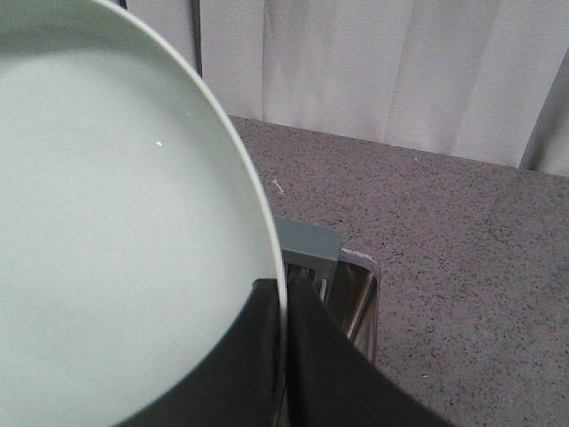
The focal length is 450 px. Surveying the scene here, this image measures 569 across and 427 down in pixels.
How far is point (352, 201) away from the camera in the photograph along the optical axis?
1.443 ft

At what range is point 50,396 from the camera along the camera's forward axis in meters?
0.16

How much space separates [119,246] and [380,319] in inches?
9.59

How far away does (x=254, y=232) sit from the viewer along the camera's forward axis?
0.423 ft

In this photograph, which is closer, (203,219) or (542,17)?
(203,219)

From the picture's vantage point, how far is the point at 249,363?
0.08 metres

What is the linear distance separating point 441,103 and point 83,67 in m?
0.41

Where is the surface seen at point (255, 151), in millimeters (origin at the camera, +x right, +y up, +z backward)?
(-31, 67, -491)

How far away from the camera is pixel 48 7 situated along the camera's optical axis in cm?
13.4

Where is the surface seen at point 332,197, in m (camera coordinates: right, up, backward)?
(0.047, 0.016, -0.443)

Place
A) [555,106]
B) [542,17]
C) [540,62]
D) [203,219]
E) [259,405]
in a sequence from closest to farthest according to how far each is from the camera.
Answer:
[259,405] → [203,219] → [542,17] → [540,62] → [555,106]

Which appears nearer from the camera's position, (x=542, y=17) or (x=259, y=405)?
(x=259, y=405)

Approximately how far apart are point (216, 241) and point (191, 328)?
0.092ft

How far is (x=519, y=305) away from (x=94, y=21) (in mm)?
358

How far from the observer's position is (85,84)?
14.4 centimetres

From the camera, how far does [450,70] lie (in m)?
0.45

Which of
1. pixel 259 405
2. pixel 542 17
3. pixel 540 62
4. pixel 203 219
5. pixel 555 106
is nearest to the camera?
pixel 259 405

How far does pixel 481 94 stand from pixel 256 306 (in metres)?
0.43

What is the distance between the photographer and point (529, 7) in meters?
0.39

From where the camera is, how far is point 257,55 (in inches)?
18.96

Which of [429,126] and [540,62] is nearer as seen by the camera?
[540,62]

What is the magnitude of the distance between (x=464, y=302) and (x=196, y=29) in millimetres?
372

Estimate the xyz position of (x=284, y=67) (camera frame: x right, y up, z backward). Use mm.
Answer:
(0, 158, -493)
